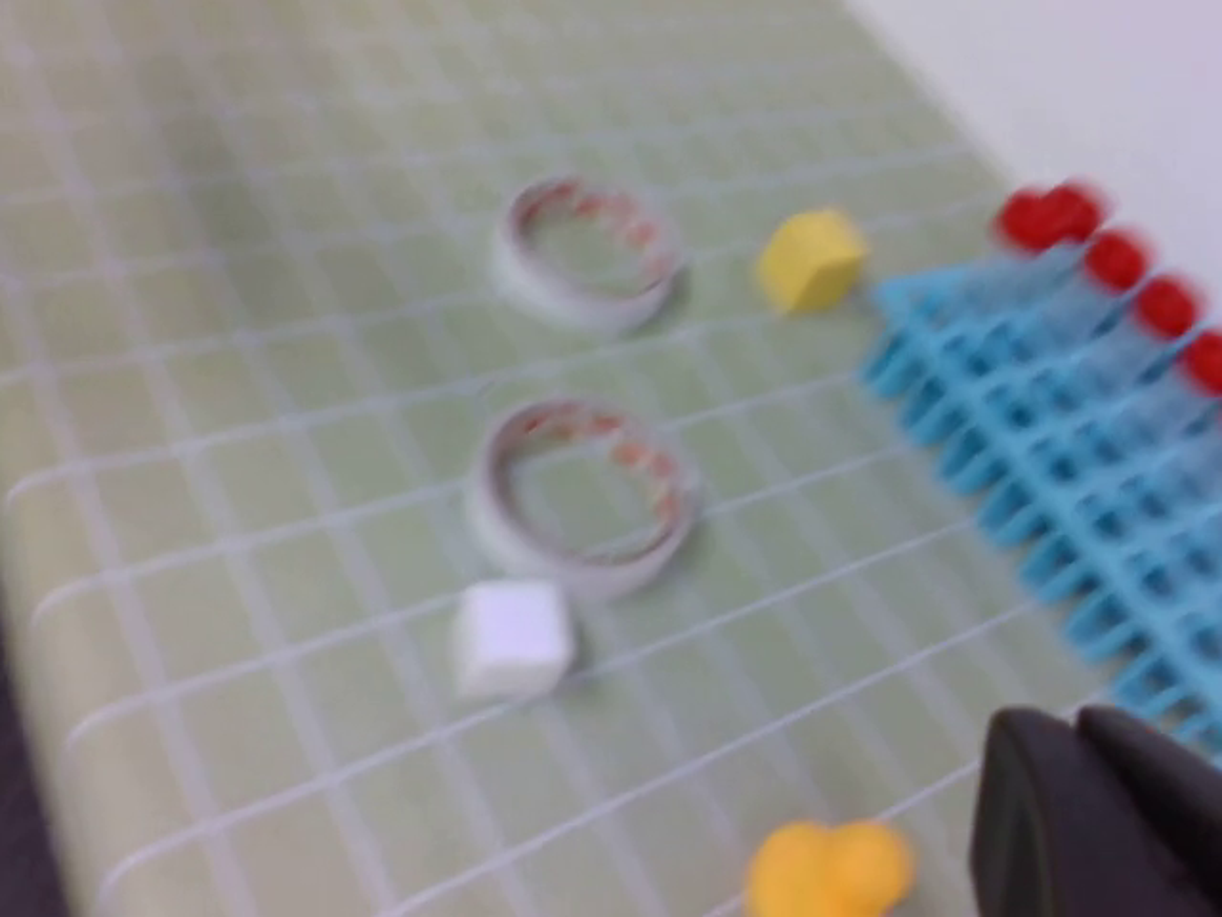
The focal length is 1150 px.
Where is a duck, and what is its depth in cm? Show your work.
Position in the image: (825, 874)
Edges: (749, 869), (913, 869)
Span in the image = 913 − 749 = 164 px
Real span ≈ 5.5 cm
Distance from the camera = focal length × real span ÷ span in the image = 1150 × 5.5 ÷ 164 = 38.6 cm
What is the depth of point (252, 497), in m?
0.445
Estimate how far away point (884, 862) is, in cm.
38.1
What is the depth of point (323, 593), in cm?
42.9
